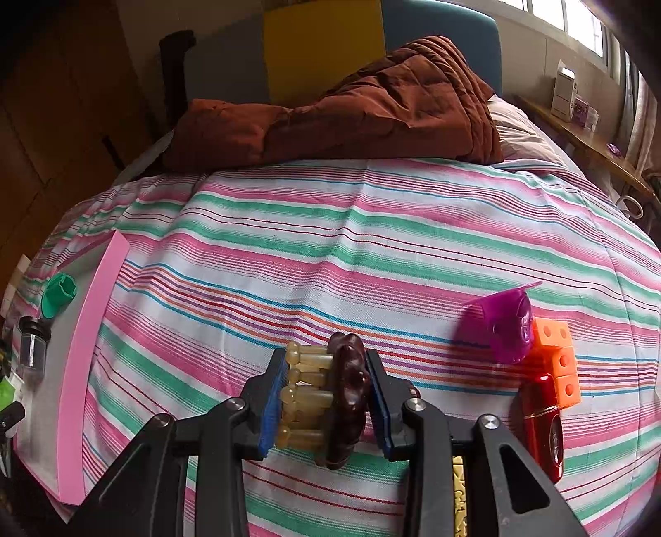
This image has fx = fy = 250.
When the brown quilt at column 351, row 108 and the purple cup at column 506, row 324 are compared by distance to the camera, the closer is the purple cup.
The camera is separated from the surface at column 405, row 115 by 24 cm.
The nearer to the camera, of the surface at column 174, row 325 and the surface at column 190, row 239, is the surface at column 174, row 325.
From where the picture was taken, the surface at column 135, row 165 is about 57 cm away.
The distance between the lens and the surface at column 236, row 292 is 18 cm.
From where the picture was taken, the surface at column 174, row 183 is about 32 cm away.
Measured point to point, the brown quilt at column 351, row 108 and the surface at column 174, row 183 are 28 cm apart.
